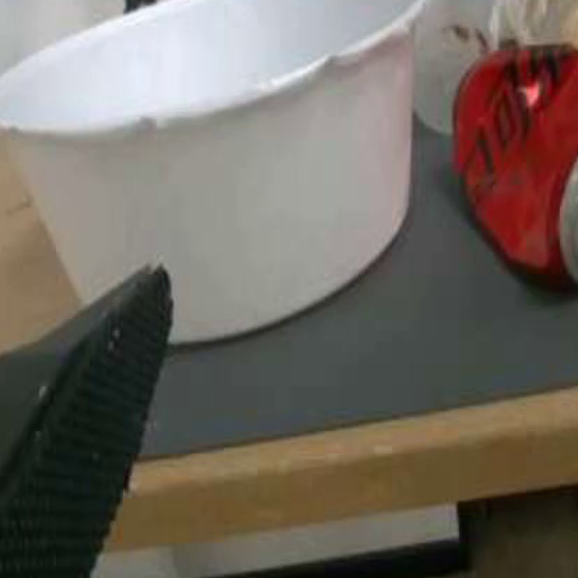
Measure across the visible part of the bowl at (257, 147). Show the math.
Real span: about 18.3 cm
Opposite edges: (45, 222), (411, 93)
Span in the image = sqrt((411 - 45)^2 + (222 - 93)^2) = 388 px
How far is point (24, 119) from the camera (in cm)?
36.2
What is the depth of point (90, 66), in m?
0.43
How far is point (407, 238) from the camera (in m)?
0.38
